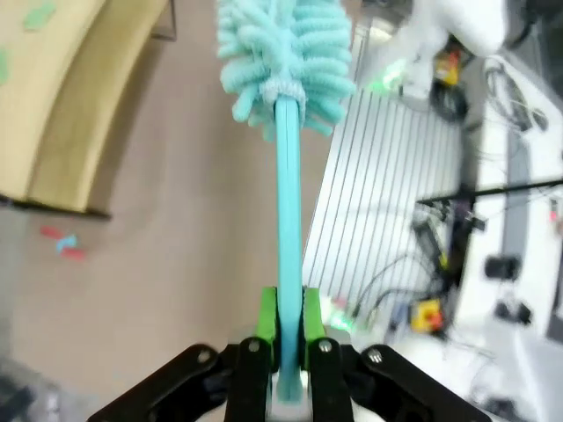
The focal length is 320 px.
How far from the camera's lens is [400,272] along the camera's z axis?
0.875 metres

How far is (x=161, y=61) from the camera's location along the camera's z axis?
59.1 cm

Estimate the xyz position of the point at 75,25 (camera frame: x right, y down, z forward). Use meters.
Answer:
(-0.224, -0.203, 0.242)

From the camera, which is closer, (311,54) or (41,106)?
(311,54)

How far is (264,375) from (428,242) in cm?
88.5

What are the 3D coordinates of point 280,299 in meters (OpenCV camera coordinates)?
(-0.002, 0.032, 0.121)

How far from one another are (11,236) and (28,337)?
22.3 cm

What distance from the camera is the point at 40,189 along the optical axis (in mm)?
389

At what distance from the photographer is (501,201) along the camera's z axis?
851 millimetres

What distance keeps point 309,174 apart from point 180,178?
0.863ft

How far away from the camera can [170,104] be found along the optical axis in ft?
1.956

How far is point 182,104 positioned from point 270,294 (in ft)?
1.893

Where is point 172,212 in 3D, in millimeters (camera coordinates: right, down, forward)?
(-219, -8, 595)

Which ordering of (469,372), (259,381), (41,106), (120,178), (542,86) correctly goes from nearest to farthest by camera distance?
(259,381), (41,106), (120,178), (469,372), (542,86)

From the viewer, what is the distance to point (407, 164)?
2.935 ft

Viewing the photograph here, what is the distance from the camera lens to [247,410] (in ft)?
0.254

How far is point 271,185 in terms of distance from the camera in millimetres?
645

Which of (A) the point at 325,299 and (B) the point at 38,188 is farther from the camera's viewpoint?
(A) the point at 325,299

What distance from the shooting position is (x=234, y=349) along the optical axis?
0.105m

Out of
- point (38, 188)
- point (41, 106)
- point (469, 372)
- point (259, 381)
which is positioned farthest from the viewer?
point (469, 372)

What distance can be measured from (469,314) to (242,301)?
67.4 cm

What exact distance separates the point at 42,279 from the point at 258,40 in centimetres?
66.5

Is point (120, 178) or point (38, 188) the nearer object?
point (38, 188)
